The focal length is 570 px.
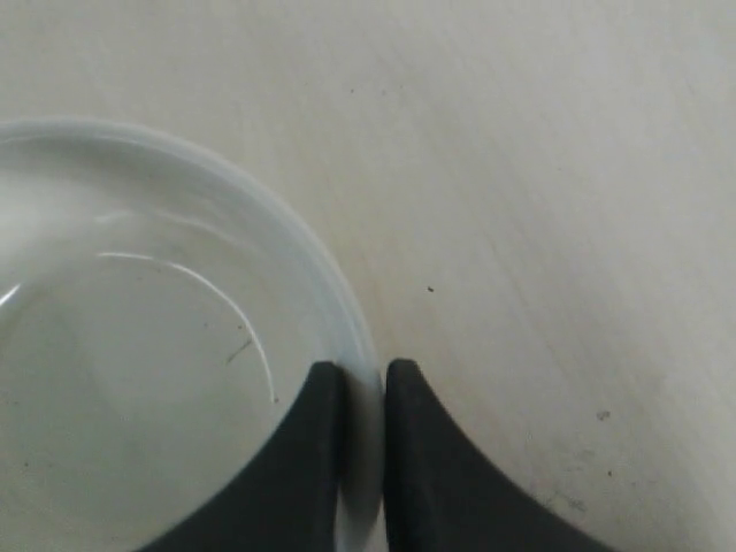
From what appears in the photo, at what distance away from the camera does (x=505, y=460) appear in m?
0.166

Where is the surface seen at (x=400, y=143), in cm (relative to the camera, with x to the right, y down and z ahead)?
(1.1, -3.4, 17.4)

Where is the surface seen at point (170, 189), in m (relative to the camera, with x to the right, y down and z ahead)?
(-0.049, -0.016, 0.141)

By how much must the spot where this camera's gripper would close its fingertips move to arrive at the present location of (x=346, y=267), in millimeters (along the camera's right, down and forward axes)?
(-5, -27, 47)

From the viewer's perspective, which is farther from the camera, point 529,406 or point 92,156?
point 529,406

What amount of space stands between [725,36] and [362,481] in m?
0.187

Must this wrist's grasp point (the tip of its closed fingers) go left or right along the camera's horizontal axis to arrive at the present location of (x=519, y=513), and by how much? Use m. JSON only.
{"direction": "right", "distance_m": 0.019}

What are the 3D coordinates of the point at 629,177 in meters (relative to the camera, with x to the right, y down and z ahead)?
(0.083, -0.024, 0.181)

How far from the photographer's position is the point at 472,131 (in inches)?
6.96

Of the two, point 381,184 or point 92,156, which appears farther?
point 381,184

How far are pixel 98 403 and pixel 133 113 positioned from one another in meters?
0.081

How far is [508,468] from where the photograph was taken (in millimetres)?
166

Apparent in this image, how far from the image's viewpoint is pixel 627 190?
0.592 feet

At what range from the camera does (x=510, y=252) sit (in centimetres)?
17.4

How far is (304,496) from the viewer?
7.1cm

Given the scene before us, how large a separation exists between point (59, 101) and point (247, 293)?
79mm

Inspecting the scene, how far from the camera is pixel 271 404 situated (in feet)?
0.494

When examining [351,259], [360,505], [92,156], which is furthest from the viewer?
[351,259]

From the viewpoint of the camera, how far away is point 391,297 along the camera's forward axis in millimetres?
168

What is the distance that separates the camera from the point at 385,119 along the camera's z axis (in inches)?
6.86

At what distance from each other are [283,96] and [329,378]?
0.098 m

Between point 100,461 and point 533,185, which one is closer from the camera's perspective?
point 100,461

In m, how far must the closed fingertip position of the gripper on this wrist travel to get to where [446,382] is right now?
0.053

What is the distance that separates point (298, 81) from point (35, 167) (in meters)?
0.076

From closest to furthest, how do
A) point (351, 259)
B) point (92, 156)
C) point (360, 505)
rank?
point (360, 505)
point (92, 156)
point (351, 259)

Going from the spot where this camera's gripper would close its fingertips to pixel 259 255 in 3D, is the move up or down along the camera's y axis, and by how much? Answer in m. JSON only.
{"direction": "up", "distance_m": 0.031}

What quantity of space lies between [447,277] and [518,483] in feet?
0.206
